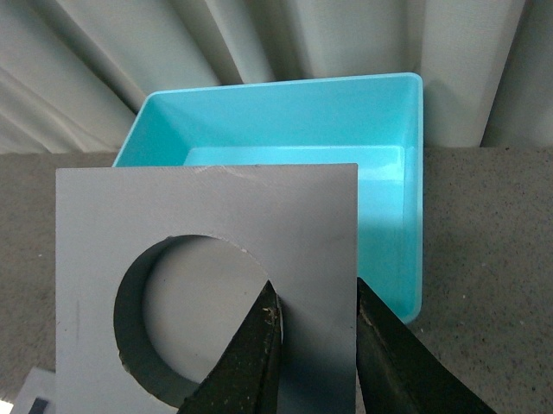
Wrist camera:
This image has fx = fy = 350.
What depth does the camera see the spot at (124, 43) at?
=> about 36.3 cm
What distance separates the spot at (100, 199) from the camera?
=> about 10.1 cm
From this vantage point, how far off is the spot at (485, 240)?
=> about 33.5 cm
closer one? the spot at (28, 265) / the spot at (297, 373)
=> the spot at (297, 373)
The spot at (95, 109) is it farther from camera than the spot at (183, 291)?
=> yes
